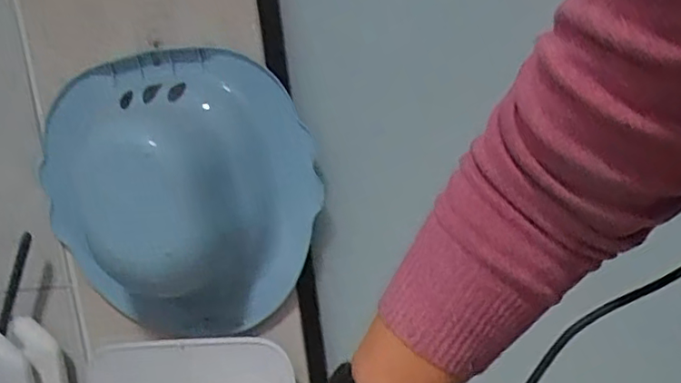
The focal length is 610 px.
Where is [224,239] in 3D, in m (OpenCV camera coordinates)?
(-0.159, 0.066, 0.835)

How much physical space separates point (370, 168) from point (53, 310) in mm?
506

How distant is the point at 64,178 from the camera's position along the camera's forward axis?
0.80 meters

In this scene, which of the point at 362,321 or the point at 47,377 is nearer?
the point at 47,377

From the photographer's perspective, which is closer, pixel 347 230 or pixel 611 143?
pixel 611 143

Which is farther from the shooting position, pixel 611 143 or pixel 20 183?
pixel 20 183

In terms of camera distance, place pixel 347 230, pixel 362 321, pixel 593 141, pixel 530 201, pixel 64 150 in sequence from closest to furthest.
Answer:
pixel 593 141
pixel 530 201
pixel 64 150
pixel 347 230
pixel 362 321

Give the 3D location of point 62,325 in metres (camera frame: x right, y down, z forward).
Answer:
(-0.406, 0.195, 0.886)

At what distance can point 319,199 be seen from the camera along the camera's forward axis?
2.689ft

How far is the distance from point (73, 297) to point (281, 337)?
309 millimetres

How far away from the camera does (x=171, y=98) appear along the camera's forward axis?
763mm

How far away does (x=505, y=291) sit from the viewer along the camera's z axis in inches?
12.44

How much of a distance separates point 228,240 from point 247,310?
0.363ft

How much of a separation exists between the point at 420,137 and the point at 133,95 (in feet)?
1.23

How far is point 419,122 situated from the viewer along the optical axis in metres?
0.79

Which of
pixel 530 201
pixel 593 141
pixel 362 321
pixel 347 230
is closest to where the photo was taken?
pixel 593 141

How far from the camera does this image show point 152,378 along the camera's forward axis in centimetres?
81.1

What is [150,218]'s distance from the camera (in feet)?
2.66

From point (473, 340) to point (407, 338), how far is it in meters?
0.04

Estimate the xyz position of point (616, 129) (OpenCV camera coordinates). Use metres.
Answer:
(0.119, -0.027, 0.262)

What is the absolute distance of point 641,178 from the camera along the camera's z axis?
0.896 ft

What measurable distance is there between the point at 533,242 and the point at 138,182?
59.9 centimetres

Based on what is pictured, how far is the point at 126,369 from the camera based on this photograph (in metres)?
0.82
